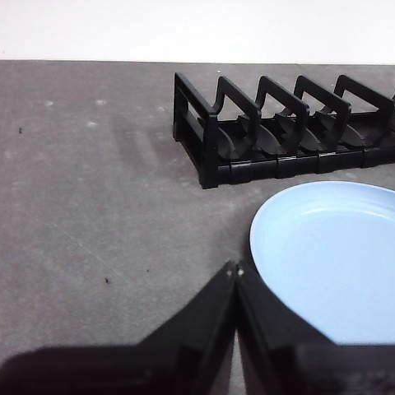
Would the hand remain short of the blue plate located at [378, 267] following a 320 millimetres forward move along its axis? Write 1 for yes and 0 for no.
0

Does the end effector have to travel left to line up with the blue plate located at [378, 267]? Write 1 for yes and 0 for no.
0

